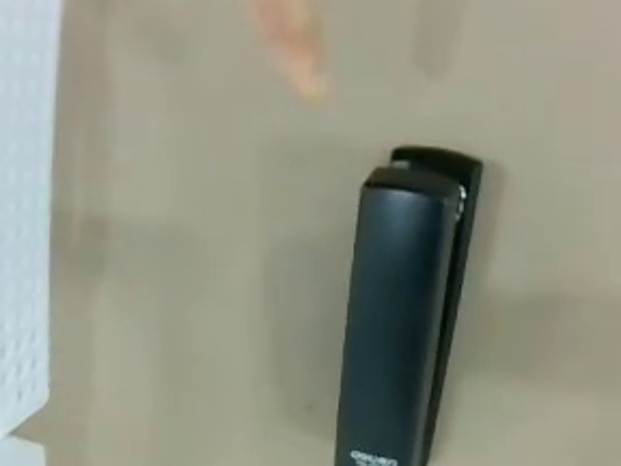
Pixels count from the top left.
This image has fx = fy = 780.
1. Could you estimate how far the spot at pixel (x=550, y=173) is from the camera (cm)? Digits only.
26.8
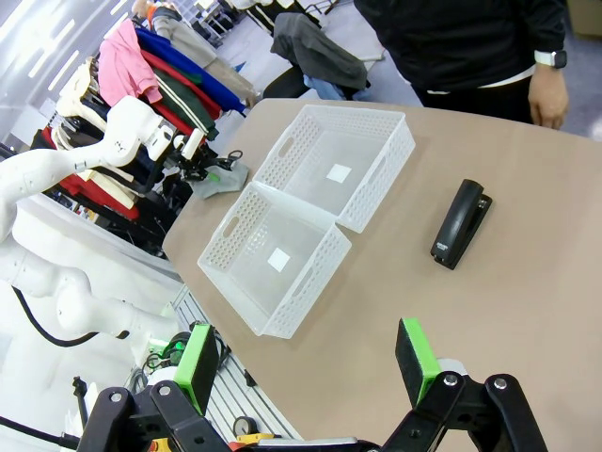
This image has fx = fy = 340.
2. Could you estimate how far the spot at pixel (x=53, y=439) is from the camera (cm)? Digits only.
48.9
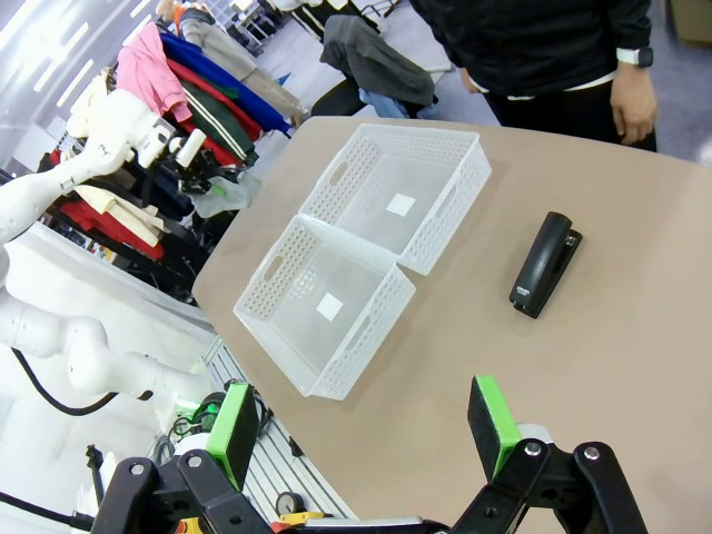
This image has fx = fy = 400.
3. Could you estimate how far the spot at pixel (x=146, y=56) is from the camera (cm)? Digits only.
156.0
